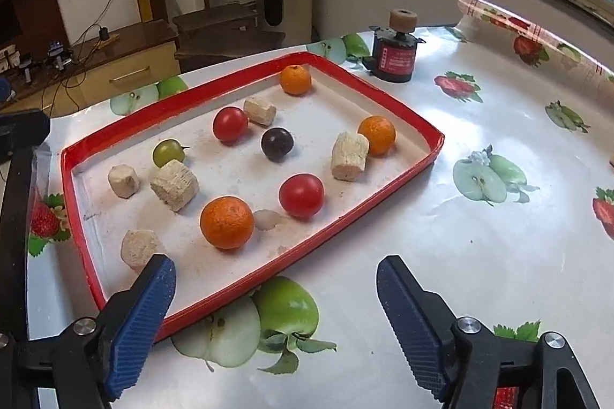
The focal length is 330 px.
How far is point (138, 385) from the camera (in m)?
0.15
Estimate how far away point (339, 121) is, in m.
0.32
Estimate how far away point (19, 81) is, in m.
1.40
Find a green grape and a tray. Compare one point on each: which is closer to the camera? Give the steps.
Green grape: at (169, 150), depth: about 26.9 cm
Tray: at (210, 275), depth: about 21.0 cm
Comparison: 21.0 < 26.9
Closer to the camera: tray
